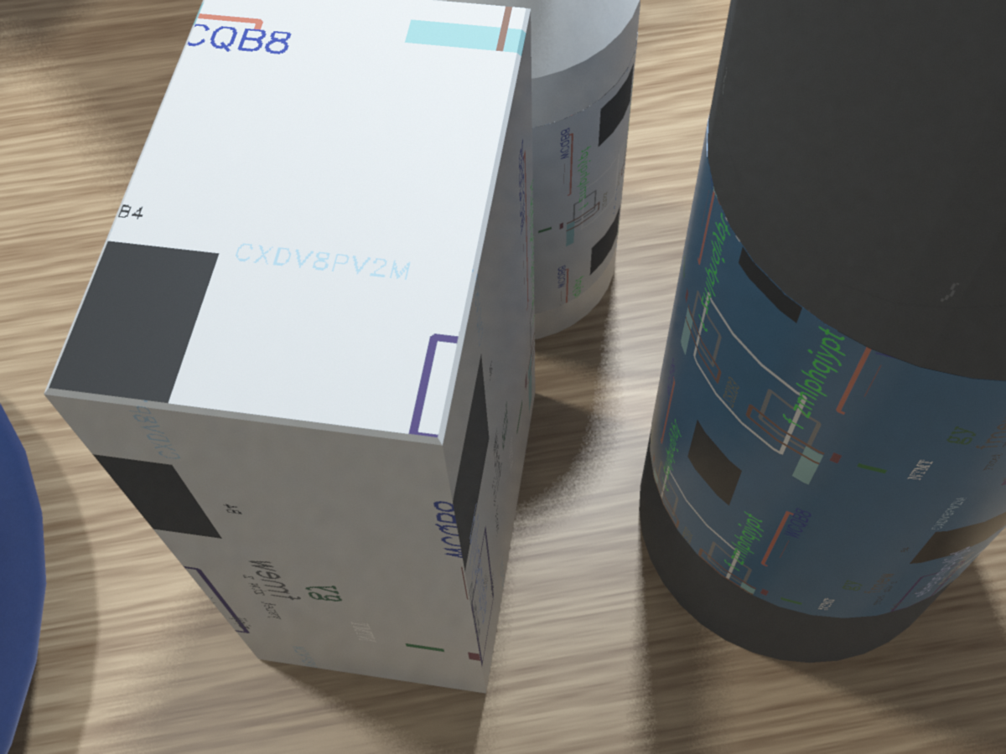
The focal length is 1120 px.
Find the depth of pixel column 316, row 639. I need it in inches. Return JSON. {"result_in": 11.0}
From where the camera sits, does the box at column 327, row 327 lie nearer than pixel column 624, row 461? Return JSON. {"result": true}
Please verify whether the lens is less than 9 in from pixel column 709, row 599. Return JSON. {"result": false}
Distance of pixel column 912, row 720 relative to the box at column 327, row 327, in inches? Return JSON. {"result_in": 8.0}
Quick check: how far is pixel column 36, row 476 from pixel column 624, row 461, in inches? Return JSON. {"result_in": 6.9}
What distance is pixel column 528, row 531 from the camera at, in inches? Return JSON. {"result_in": 12.7}
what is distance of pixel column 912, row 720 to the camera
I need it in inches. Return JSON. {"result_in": 11.6}
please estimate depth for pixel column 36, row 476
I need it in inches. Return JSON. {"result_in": 13.2}
